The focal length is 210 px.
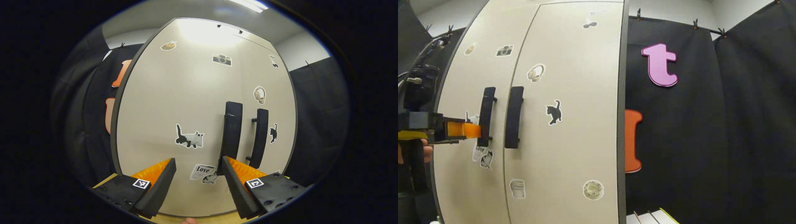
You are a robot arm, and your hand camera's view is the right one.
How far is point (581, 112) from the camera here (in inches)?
17.31

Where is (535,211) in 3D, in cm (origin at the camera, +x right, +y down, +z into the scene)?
(-15.2, 24.2, 38.8)

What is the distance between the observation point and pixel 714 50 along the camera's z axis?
3.582 ft

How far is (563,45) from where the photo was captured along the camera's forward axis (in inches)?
19.07

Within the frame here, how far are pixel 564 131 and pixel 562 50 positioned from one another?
22.5cm

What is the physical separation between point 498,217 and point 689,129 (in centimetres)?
93.0

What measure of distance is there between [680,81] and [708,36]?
0.508 metres

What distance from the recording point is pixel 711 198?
2.717 feet

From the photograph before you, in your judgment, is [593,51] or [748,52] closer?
[593,51]

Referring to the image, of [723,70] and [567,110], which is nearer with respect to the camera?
[567,110]

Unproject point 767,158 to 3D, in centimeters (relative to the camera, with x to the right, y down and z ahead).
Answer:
(77.0, 22.0, 64.8)

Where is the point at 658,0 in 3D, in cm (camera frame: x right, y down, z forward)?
(53.8, -135.2, 174.0)

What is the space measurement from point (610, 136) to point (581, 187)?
0.142 meters

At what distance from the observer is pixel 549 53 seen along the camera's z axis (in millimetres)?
478

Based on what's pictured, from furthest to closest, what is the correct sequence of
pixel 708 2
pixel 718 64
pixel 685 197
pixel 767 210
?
pixel 708 2 → pixel 718 64 → pixel 685 197 → pixel 767 210

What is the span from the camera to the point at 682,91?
1000 millimetres

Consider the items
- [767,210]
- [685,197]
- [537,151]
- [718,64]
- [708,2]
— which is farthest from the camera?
[708,2]

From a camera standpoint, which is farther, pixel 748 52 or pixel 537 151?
pixel 748 52

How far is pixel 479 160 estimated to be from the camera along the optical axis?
41.6 centimetres

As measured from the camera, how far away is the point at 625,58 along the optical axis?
47.7 cm

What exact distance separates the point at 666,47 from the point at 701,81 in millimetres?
308

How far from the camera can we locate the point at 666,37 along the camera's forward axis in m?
1.118

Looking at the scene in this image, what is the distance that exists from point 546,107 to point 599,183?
218mm
